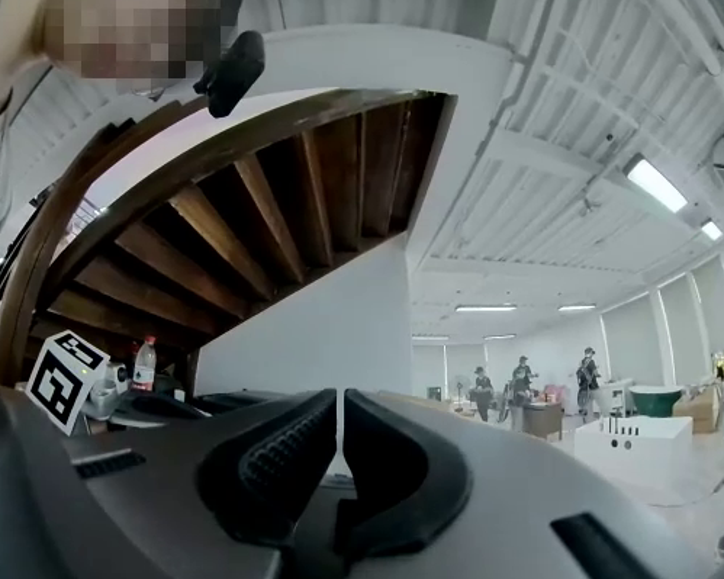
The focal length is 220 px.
Camera distance of pixel x=193, y=173? Report lengths in meters. Answer: 0.57 m
Depth-wise, pixel x=540, y=282 or pixel x=486, y=135: which comes first? Answer: pixel x=486, y=135
Relative to the camera, is pixel x=396, y=290 farther off than pixel x=340, y=138? Answer yes or no. Answer: yes
distance from camera to pixel x=366, y=183? Report lengths in meters. Answer: 1.32 m
What's the depth of pixel x=216, y=292 in this frame? Report lengths in meters. Answer: 1.25 m
How far would I have to move to get from pixel x=340, y=138 to pixel x=366, y=183 in a straight line? Report lengths in meters. Answer: 0.45 m
